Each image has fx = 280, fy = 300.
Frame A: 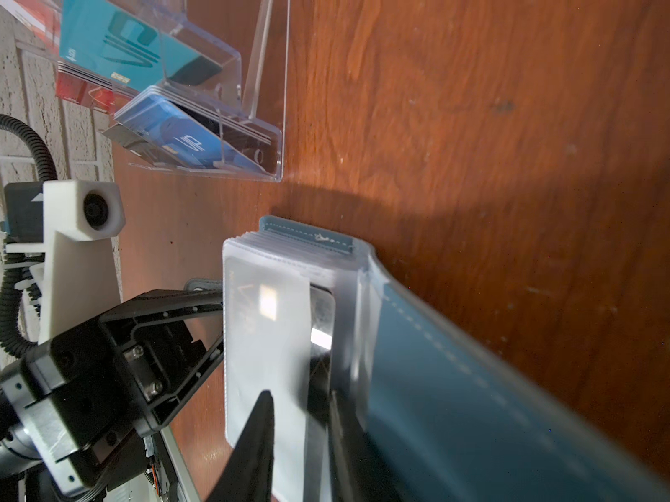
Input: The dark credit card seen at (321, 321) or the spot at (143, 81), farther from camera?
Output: The spot at (143, 81).
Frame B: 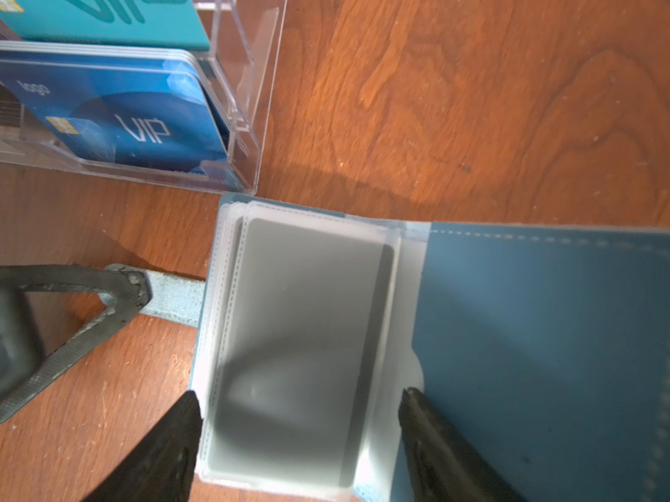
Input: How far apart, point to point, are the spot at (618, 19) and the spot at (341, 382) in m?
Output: 0.171 m.
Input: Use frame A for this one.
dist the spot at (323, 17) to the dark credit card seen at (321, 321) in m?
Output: 0.108 m.
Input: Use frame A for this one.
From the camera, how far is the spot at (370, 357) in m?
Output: 0.084 m.
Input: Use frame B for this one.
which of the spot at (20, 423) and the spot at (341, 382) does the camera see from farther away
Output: The spot at (20, 423).
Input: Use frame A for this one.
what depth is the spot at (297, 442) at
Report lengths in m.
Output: 0.096 m.
